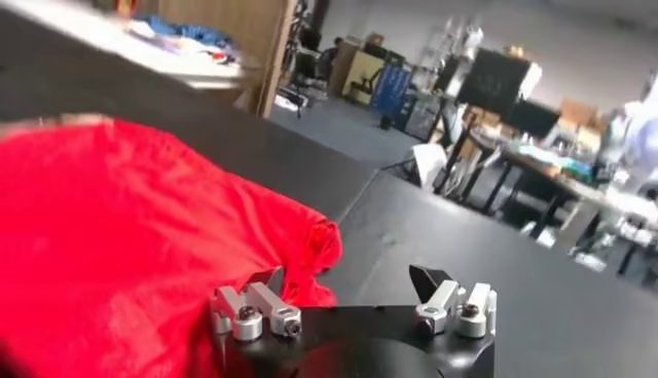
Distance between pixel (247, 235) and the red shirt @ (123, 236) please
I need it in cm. 7.4 centimeters
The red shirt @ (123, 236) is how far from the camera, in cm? 19.7 centimeters
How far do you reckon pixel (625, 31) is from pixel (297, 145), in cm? 713.5 centimeters
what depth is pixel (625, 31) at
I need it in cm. 529.5 centimeters
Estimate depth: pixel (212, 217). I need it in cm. 23.6 centimeters
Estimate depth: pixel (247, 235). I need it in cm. 23.5 centimeters
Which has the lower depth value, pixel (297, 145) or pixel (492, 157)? Pixel (297, 145)
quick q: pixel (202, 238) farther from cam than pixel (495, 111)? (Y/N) N
